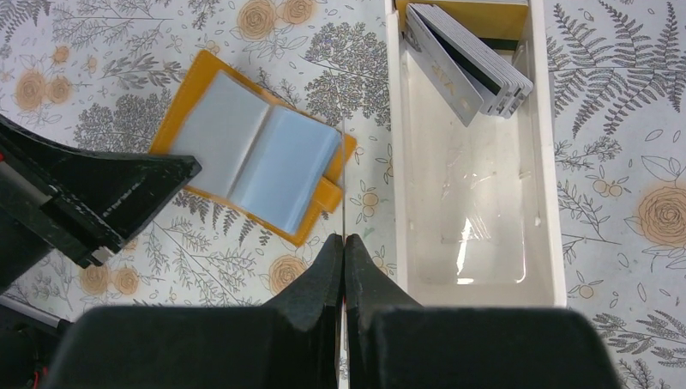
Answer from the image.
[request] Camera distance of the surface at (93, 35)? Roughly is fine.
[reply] The camera's distance to the surface at (93, 35) comes out to 392 mm.
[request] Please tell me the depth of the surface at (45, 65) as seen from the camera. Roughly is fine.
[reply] The camera sees the surface at (45, 65) at a depth of 407 mm.
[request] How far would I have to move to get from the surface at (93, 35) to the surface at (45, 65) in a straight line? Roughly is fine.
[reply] As the crow flies, the surface at (93, 35) to the surface at (45, 65) is 71 mm.
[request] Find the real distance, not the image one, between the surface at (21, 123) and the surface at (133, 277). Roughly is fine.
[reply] distance from the surface at (21, 123) to the surface at (133, 277) is roughly 226 mm
